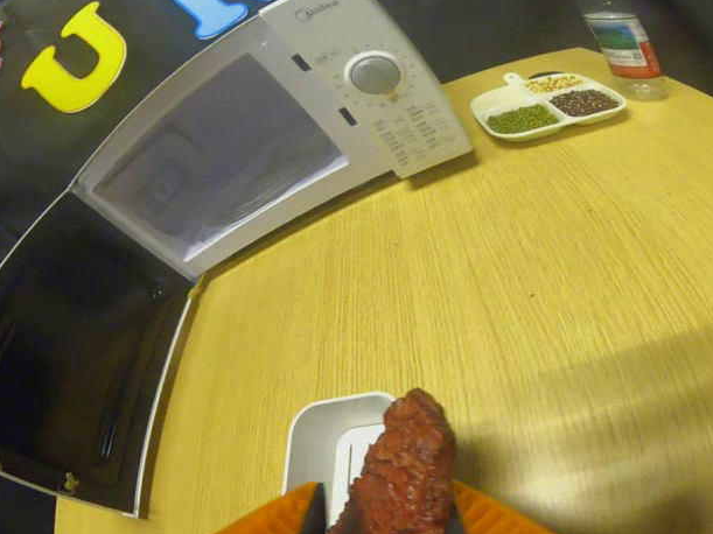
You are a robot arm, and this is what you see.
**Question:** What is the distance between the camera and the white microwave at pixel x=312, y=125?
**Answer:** 358 mm

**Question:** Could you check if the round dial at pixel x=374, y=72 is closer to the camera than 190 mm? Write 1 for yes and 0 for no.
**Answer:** 0

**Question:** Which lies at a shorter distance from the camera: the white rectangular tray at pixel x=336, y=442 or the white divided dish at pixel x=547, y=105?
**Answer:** the white rectangular tray

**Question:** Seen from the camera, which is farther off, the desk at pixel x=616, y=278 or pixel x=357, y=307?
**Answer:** pixel x=357, y=307

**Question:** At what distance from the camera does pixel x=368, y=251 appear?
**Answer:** 343 mm

